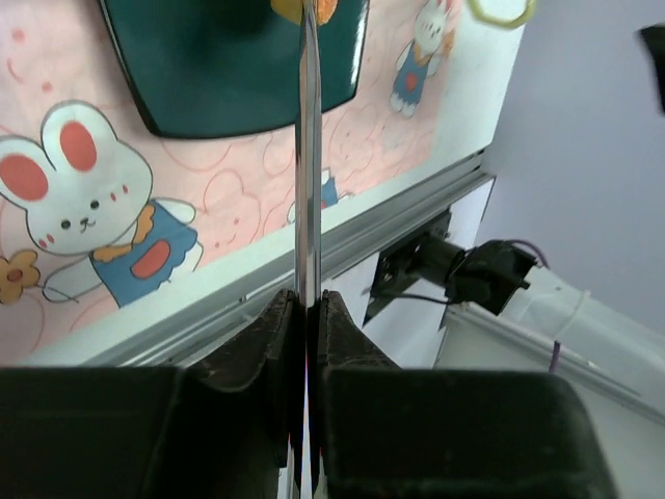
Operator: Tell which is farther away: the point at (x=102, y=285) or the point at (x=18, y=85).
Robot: The farther one is the point at (x=102, y=285).
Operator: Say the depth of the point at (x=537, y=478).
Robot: About 0.029 m from the camera.
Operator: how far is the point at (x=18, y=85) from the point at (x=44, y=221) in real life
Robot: That's roughly 0.060 m.
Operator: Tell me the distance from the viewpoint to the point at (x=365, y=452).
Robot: 0.032 m from the camera.
